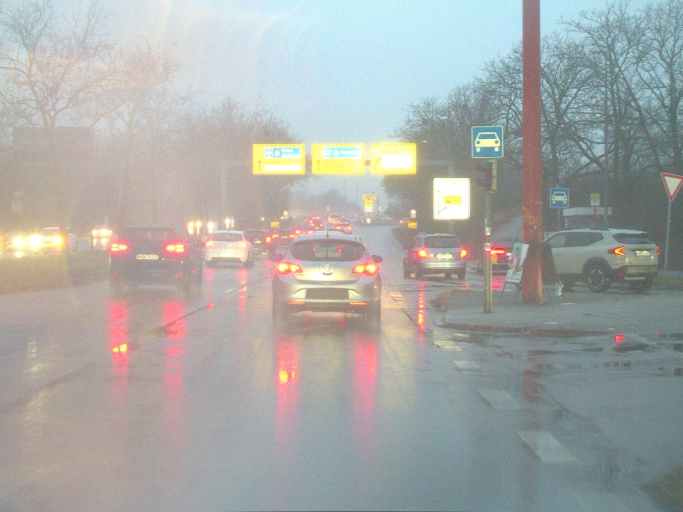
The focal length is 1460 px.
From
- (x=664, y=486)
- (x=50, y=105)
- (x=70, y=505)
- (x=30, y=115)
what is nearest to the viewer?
(x=70, y=505)

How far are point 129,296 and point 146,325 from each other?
2.38ft

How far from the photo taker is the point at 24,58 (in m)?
59.2

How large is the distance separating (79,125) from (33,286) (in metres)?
28.4

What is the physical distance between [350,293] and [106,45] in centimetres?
3778

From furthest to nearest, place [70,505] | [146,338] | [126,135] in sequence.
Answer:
1. [126,135]
2. [146,338]
3. [70,505]

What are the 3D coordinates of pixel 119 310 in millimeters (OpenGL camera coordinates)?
(-4874, -1188, -32152)

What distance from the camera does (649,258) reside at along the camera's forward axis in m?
36.0

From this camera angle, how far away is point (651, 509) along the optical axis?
8.34 m

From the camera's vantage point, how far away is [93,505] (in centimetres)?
816

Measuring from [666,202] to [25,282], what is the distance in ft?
56.9

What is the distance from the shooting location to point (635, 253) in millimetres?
36030

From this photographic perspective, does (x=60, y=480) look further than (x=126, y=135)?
No

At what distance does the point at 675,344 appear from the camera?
3974 cm

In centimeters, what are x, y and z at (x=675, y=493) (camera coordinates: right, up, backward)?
(195, -138, -853)

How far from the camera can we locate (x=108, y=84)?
59.4m

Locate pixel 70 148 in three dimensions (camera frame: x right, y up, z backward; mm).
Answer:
(-11089, 4366, -59758)

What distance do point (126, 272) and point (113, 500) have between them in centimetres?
2478

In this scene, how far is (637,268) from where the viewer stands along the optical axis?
119 ft

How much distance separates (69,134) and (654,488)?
53.6 metres

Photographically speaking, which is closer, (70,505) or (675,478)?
(70,505)

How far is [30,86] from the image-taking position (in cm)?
5873
